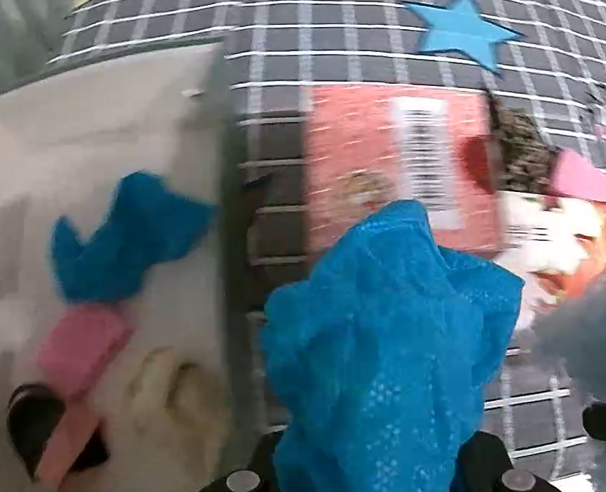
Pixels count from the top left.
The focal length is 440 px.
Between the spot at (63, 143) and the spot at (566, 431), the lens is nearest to the spot at (566, 431).
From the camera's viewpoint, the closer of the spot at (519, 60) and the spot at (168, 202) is the spot at (168, 202).
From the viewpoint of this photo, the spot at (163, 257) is 11.4 in away.
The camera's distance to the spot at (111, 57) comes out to 10.1 in.
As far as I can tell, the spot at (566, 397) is 10.3 in from the camera.
